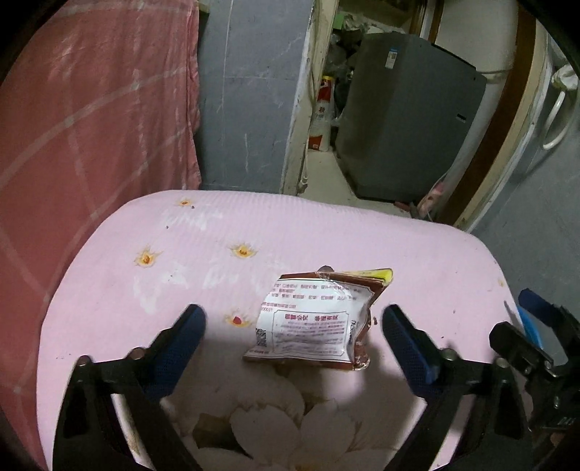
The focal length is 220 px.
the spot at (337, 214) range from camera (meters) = 0.198
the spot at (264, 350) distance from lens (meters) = 0.111
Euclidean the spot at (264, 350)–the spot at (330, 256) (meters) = 0.085
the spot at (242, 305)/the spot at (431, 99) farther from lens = spot at (431, 99)
